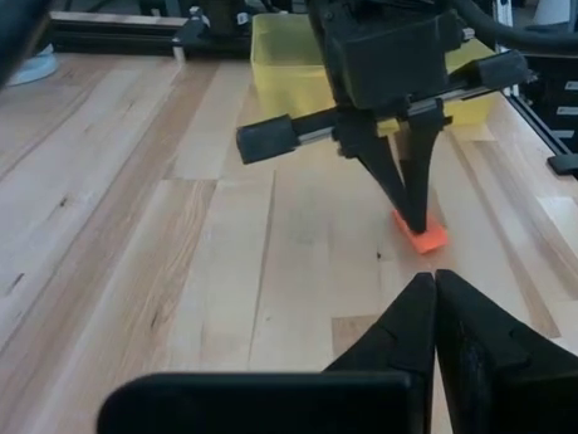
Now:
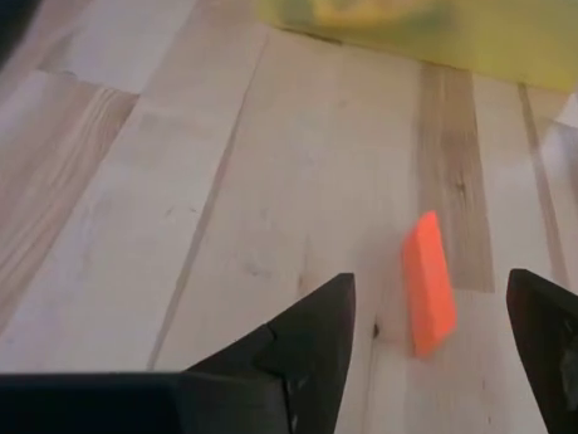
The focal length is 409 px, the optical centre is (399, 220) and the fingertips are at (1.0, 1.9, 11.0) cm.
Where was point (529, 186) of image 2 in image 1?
[462, 176]
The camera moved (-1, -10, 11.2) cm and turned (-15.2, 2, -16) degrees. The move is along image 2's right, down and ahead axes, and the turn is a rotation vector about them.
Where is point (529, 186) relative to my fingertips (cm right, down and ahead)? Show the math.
Same point in image 1: (462, 176)
Lens distortion: small
With the camera's turn undone = (462, 176) rotated by (15.2, -2, 16) degrees = (477, 81)
Parallax in y = 81 - 186 = -105 px
Pixels from centre = 81 - 220 = -139 px
Depth = (focal length · move down - pixels from centre · move ahead) / parallax = (409 · (-10) - (-139) · 11.2) / (-105) = (-4090 - (-1556.8)) / (-105) = -2533.2 / (-105) = 24.1 cm
Right of the camera = (x - centre x) · depth / focal length = (529 - 399) · 24.1 / 409 = 7.7 cm
Down from the camera = (y - centre y) · depth / focal length = (186 - 220) · 24.1 / 409 = -2.0 cm
From the fingertips = (right, down, depth) - fingertips = (7.7, -2.0, 24.1) - (1.0, 1.9, 11.0) = (6.7, -3.9, 13.1) cm
Between the fingers? no
